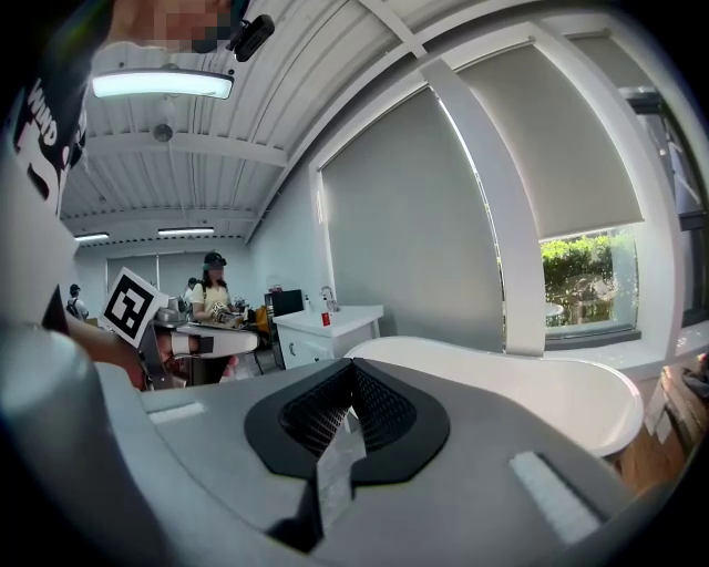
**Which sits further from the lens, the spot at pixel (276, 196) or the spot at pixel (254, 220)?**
The spot at pixel (254, 220).

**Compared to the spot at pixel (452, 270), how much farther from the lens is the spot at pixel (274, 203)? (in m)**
Roughly 1.63 m.

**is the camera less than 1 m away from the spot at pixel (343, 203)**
Nope.

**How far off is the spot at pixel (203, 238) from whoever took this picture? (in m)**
Roughly 3.31 m.

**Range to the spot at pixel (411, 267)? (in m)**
Roughly 1.17 m.

